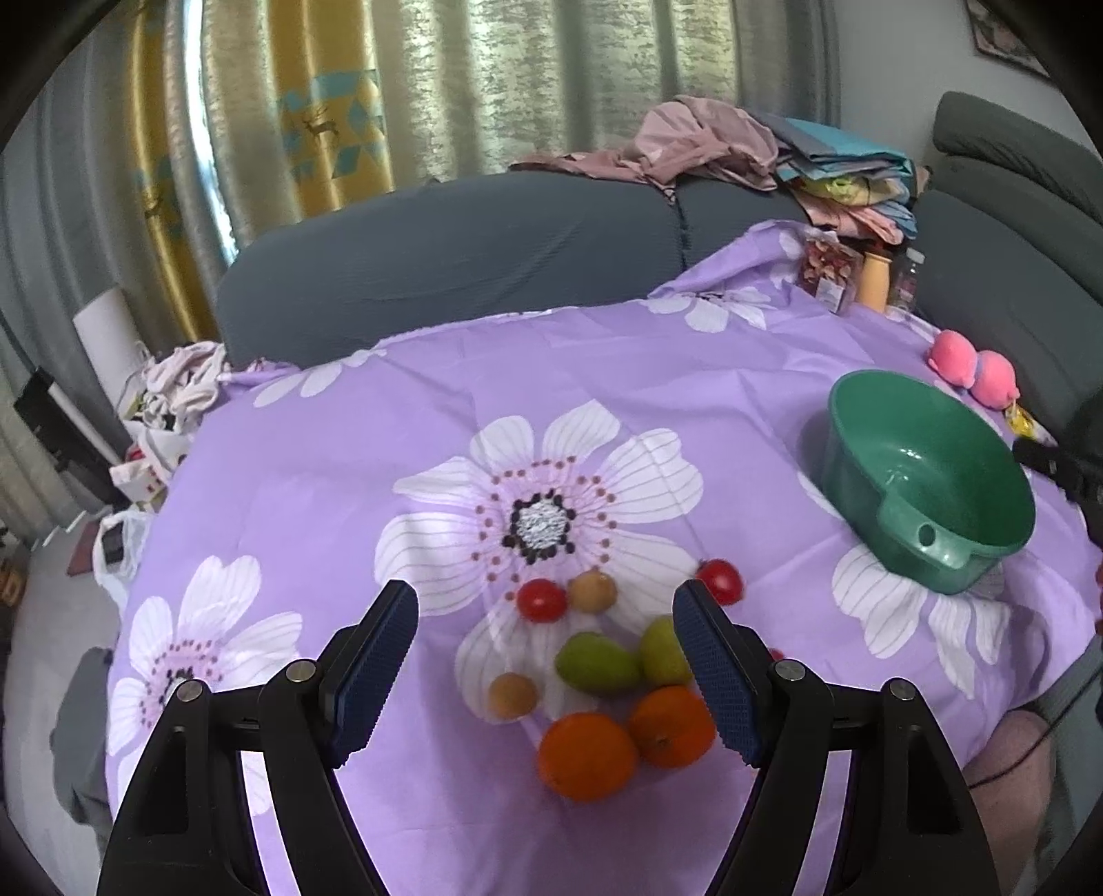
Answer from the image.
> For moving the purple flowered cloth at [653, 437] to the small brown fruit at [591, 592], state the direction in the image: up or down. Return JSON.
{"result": "down"}
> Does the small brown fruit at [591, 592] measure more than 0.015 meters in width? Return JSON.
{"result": true}
